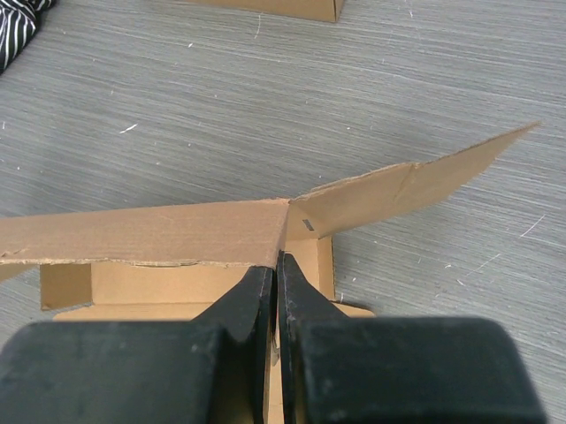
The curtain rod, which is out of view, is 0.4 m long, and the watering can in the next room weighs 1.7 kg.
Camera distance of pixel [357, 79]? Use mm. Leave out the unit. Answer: 361
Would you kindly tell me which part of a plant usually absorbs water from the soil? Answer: The roots.
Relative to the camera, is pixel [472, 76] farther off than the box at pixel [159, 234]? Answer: yes
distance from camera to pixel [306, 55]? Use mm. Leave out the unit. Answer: 377
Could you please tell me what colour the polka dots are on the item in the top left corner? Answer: It has stripes, not polka dots.
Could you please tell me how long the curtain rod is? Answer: The curtain rod is 0.4 m long.
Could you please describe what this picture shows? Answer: A black gripper is positioned over an open cardboard box with raised flaps on a grey, wood-grain surface.
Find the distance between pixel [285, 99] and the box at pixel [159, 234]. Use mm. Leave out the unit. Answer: 268
